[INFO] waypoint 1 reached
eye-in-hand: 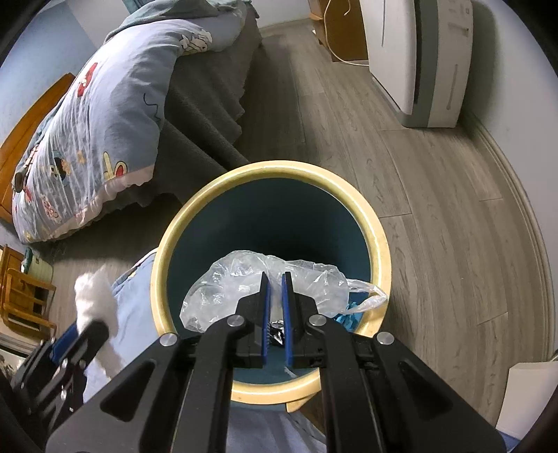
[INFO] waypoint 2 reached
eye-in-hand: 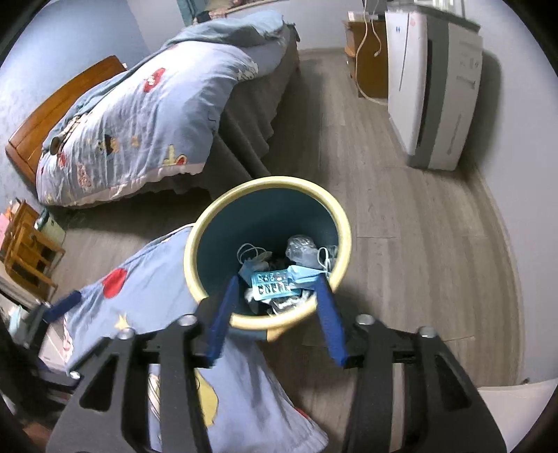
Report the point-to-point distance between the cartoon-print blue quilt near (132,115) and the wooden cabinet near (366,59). 113.5 centimeters
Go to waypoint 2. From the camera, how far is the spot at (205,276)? 34.3 centimeters
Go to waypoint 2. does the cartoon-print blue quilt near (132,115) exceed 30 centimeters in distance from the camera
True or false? true
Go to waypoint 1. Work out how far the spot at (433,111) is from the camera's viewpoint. 46.5 centimeters
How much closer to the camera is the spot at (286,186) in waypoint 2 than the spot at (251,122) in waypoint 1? 38.7 centimeters
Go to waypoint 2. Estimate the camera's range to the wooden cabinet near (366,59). 81.3 centimeters
